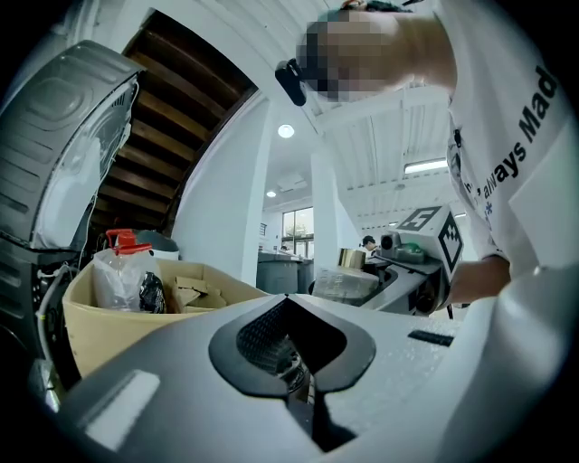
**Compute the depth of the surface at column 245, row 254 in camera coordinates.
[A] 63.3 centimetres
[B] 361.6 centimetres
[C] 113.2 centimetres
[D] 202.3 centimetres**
A

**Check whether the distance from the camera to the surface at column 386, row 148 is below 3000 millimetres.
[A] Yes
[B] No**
A

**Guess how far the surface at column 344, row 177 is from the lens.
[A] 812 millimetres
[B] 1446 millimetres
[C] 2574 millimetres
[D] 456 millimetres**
C

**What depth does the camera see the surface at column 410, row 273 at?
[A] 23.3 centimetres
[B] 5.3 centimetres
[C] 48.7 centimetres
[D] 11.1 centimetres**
D

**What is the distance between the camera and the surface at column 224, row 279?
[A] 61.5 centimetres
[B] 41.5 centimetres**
A

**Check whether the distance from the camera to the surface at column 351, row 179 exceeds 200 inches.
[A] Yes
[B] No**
B

